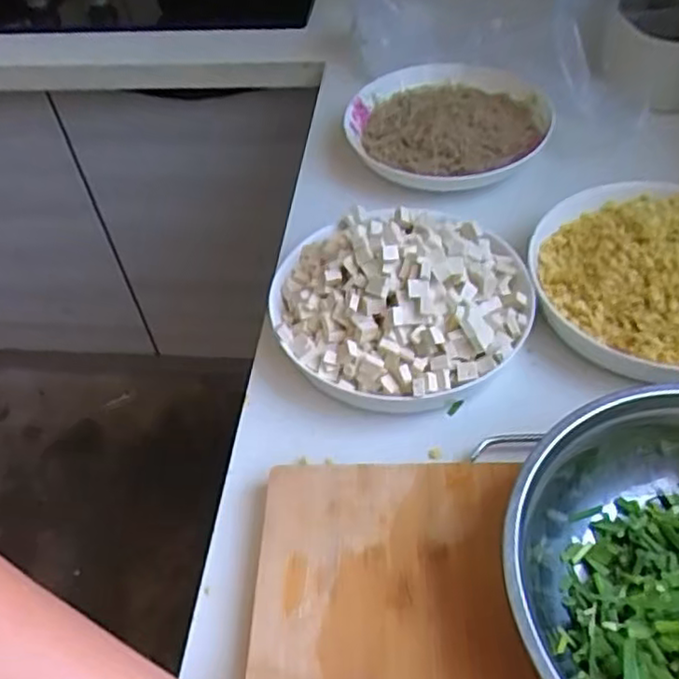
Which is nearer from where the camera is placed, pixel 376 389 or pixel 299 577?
pixel 299 577

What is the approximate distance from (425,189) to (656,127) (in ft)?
0.824

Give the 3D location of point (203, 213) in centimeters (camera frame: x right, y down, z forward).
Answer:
(-21.6, -20.1, 108.3)

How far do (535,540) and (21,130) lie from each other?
0.885m

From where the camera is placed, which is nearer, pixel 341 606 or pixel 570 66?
pixel 341 606

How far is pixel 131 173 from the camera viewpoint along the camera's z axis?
1.014 metres

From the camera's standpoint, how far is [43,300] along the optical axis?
1.267 meters

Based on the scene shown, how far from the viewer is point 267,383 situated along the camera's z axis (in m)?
0.515

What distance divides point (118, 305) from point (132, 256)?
137 mm

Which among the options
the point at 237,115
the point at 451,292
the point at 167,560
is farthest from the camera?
the point at 167,560

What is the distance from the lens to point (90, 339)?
4.425ft

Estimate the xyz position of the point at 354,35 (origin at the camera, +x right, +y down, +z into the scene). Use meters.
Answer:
(0.017, -0.341, 0.766)

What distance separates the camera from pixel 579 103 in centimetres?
64.0

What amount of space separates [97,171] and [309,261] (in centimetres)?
60.7

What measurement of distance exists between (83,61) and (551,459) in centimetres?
74.7

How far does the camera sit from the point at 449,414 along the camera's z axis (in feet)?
1.624

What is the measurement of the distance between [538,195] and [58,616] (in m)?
0.577

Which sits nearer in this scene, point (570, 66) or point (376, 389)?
point (376, 389)

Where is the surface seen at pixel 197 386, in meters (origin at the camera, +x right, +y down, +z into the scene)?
(-0.288, 0.095, 1.379)

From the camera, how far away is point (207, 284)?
1.187 m

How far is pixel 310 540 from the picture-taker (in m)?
0.423

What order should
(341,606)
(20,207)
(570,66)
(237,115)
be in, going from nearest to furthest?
(341,606)
(570,66)
(237,115)
(20,207)

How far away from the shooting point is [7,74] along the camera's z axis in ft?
2.880
